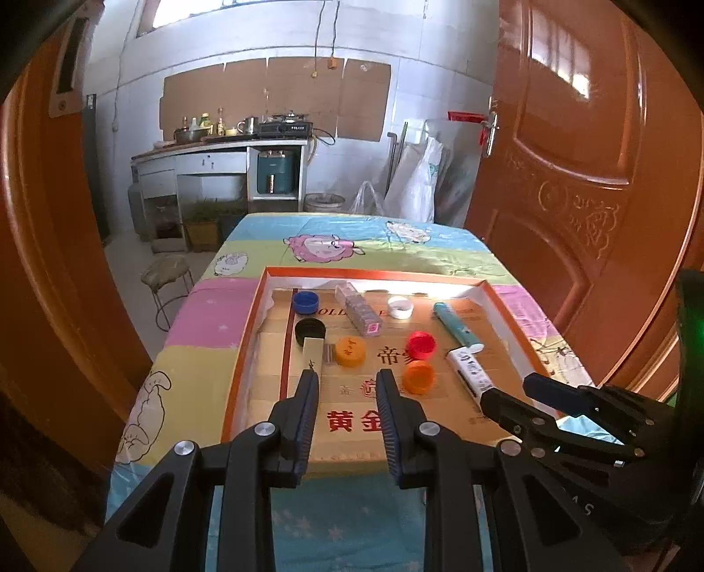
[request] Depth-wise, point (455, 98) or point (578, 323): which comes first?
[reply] point (578, 323)
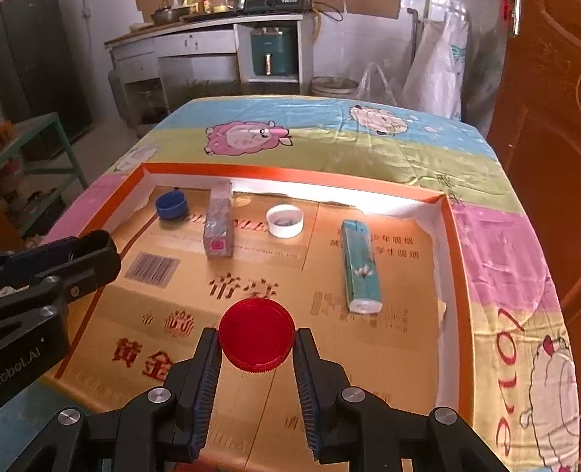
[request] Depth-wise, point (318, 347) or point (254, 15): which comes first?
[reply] point (318, 347)
